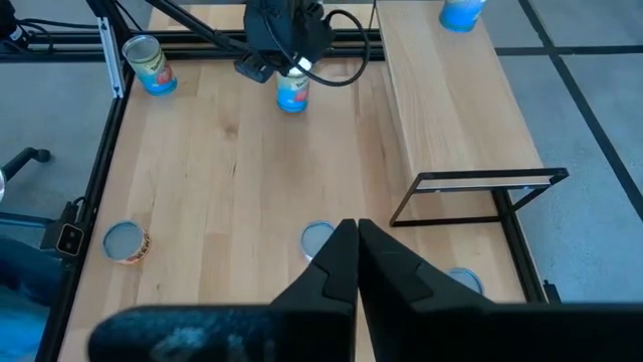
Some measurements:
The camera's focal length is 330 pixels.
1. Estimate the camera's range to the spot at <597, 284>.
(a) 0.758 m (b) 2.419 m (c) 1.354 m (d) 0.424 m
c
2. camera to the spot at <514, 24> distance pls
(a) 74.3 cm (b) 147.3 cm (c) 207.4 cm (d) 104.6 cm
c
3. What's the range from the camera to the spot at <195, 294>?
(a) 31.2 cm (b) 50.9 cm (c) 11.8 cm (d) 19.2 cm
b
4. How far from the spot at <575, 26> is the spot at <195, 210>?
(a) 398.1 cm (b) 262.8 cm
b
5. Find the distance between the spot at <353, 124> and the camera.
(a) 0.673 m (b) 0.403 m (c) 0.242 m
a
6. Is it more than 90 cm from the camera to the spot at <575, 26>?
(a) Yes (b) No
a
